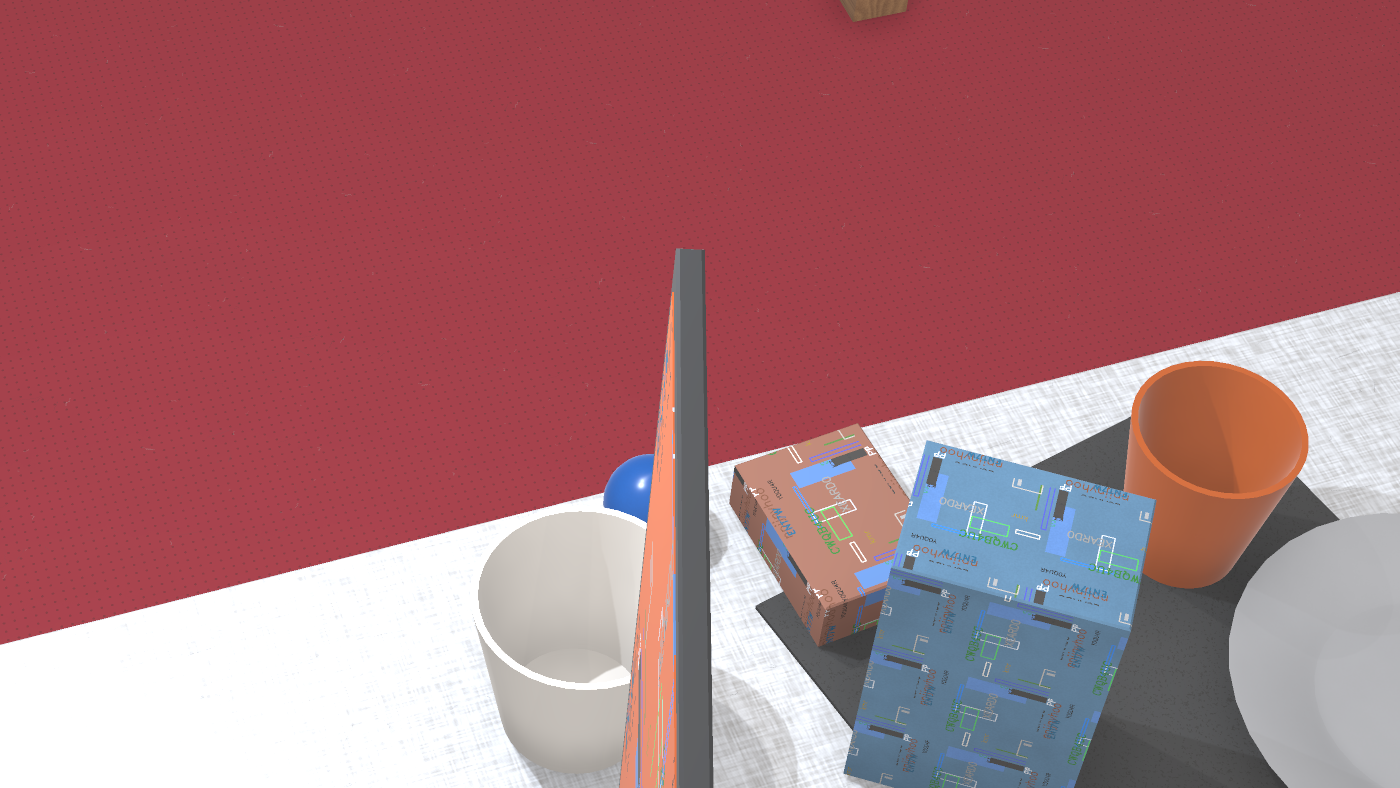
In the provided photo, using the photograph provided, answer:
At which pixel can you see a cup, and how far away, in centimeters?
(1212, 451), 115.1 centimeters

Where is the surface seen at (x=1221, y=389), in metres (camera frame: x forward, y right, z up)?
(1.129, 0.232, 0.002)

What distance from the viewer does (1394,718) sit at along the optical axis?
1.10 meters

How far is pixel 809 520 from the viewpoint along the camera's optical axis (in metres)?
1.11

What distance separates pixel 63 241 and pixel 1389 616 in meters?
1.46

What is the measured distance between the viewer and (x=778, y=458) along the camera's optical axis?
1133mm

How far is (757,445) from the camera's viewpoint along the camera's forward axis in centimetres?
219.0

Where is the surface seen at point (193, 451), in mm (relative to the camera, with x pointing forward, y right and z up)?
(2136, -426, -48)

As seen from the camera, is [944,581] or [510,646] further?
[510,646]

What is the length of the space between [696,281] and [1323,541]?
54.2 cm

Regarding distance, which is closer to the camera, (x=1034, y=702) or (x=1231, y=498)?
(x=1034, y=702)

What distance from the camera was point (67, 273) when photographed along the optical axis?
2254mm

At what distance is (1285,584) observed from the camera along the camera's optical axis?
44.47 inches

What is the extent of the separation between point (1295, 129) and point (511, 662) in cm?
169.2

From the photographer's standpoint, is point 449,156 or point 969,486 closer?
point 969,486

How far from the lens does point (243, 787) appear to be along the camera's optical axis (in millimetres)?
1040

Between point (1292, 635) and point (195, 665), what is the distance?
47.6 cm

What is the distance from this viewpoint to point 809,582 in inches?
42.96
